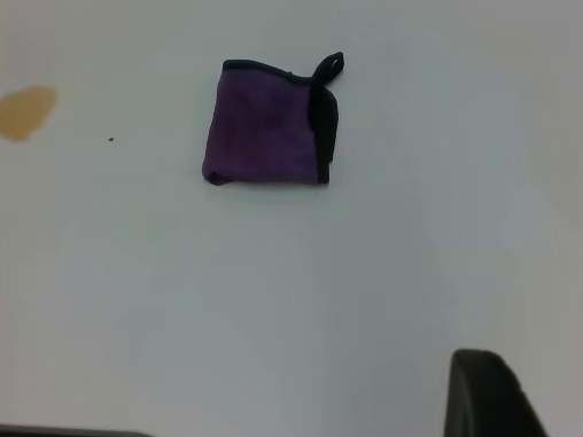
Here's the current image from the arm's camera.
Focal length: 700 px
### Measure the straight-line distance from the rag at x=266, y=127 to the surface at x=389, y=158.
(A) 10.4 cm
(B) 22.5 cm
A

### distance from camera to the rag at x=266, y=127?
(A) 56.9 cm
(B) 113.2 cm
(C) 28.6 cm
A

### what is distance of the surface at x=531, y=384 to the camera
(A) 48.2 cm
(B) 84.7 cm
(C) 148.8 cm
A

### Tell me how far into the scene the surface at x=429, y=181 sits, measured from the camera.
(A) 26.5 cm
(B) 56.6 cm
B

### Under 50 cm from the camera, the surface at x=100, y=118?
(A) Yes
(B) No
B

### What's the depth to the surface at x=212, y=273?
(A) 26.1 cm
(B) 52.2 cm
B

